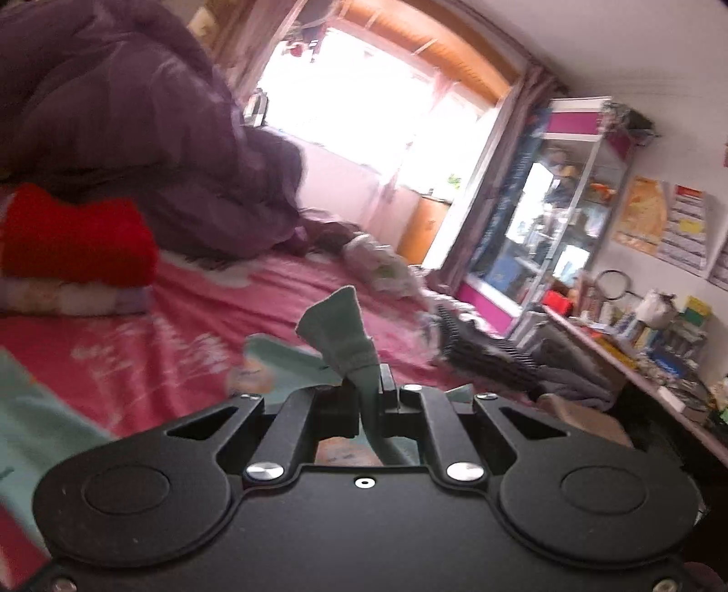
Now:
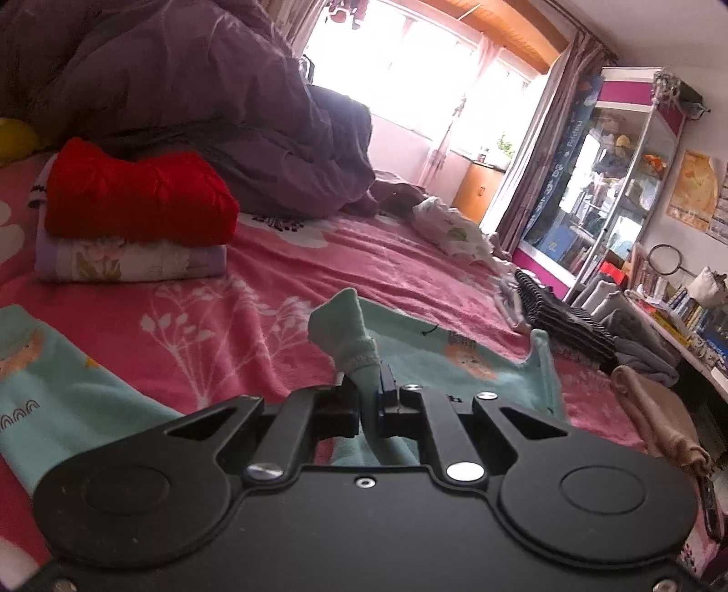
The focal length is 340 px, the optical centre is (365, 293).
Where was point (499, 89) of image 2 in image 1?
[450, 123]
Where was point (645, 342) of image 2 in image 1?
[577, 369]
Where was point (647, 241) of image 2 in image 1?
[595, 267]
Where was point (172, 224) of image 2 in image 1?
[100, 268]
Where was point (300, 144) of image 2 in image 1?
[230, 187]
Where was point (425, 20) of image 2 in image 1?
[381, 55]
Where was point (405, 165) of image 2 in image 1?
[355, 201]
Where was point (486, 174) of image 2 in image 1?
[435, 207]
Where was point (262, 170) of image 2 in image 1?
[192, 213]
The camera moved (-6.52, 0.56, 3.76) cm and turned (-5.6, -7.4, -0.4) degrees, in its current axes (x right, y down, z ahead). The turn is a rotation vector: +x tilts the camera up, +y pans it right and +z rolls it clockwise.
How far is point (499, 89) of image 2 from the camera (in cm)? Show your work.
In image 1: (450, 123)
Lens distortion: too large to triangulate
Depth ≈ 295.9 cm
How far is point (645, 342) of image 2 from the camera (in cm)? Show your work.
In image 1: (577, 369)
Lens distortion: too large to triangulate
Depth ≈ 55.1 cm
